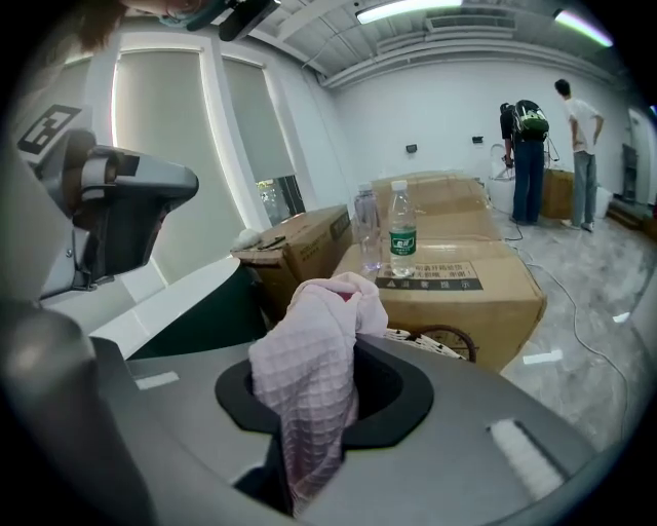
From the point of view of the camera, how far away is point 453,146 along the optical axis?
1.666m

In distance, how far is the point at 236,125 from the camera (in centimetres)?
86.9

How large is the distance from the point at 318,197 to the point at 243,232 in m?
1.202

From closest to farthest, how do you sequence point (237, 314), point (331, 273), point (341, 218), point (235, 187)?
1. point (237, 314)
2. point (331, 273)
3. point (341, 218)
4. point (235, 187)

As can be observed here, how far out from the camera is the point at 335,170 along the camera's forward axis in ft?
6.706

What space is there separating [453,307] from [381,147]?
2841 mm

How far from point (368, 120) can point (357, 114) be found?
216 millimetres

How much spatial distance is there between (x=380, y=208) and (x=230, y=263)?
2.370 ft

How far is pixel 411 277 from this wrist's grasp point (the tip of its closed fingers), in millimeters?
318

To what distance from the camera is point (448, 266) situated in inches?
13.26

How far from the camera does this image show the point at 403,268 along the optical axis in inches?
13.88

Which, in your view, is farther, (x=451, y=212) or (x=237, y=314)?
(x=237, y=314)

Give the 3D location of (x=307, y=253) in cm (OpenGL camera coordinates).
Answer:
(-8.8, 1.7, -63.6)

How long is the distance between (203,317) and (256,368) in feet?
1.620

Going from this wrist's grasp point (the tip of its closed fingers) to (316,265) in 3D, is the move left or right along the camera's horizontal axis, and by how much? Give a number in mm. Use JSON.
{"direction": "left", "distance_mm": 47}

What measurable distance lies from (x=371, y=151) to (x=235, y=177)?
2290 millimetres

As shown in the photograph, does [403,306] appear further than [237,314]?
No

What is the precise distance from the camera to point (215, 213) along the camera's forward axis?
1.006 metres

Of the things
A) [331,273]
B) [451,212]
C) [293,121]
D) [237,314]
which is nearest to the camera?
[451,212]

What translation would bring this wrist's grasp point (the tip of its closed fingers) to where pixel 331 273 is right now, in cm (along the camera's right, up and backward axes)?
(1.9, -3.5, -71.3)

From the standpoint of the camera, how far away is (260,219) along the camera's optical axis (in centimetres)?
114.4

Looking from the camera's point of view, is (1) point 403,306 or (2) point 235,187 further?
(2) point 235,187

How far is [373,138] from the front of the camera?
86.17 inches

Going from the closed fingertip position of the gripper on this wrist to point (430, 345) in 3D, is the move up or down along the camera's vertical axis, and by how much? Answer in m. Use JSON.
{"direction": "down", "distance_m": 0.109}

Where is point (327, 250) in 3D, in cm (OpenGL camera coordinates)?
(-0.4, 3.6, -77.9)

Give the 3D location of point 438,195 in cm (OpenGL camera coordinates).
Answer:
(42.5, 23.8, -50.3)

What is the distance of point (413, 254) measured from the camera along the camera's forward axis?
1.086 feet
